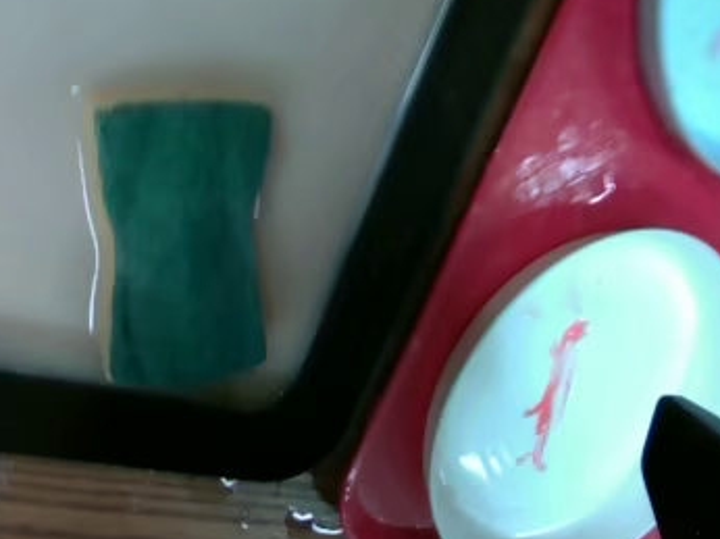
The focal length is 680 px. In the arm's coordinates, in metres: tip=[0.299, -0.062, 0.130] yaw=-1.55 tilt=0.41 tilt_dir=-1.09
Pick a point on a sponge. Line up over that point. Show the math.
Sponge: pixel (184, 242)
Going straight down, the gripper lands at: (158, 192)
Gap right in the picture ≈ 0.007 m
Gap up in the picture ≈ -0.017 m
Picture right, in the arm's axes = (cos(yaw), sin(yaw)) = (cos(-1.55), sin(-1.55)) = (0.021, -1.000)
Picture up, in the arm's axes = (-sin(yaw), cos(yaw)) = (1.000, 0.021)
Move = gap right · picture right + gap up · picture up = 0.007 · (0.021, -1.000) + (-0.017) · (1.000, 0.021) = (-0.017, -0.007) m
Goal = tip + move = (0.299, -0.062) + (-0.017, -0.007) = (0.282, -0.069) m
Length of the move = √((-0.017)² + (-0.007)²) = 0.018 m
Lined up before moving (within 0.02 m)? 0.018 < 0.02, so yes
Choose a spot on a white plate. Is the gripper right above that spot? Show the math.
White plate: pixel (589, 402)
Going straight down, the gripper lands at: (158, 192)
Gap right in the picture ≈ 0.203 m
Gap up in the picture ≈ -0.129 m
Picture right, in the arm's axes = (cos(yaw), sin(yaw)) = (cos(-1.55), sin(-1.55)) = (0.021, -1.000)
Picture up, in the arm's axes = (-sin(yaw), cos(yaw)) = (1.000, 0.021)
Move = gap right · picture right + gap up · picture up = 0.203 · (0.021, -1.000) + (-0.129) · (1.000, 0.021) = (-0.125, -0.206) m
Goal = tip + move = (0.299, -0.062) + (-0.125, -0.206) = (0.174, -0.268) m
Length of the move = √((-0.125)² + (-0.206)²) = 0.241 m
Lined up (within 0.02 m)? 0.241 ≥ 0.02, so no
